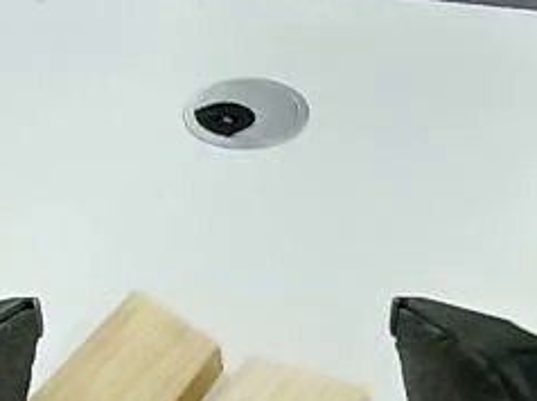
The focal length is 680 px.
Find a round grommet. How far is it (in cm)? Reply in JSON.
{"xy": [249, 111], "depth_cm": 32.3}
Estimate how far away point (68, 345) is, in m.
0.232
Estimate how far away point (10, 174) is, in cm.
29.8
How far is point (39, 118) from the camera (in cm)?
32.8
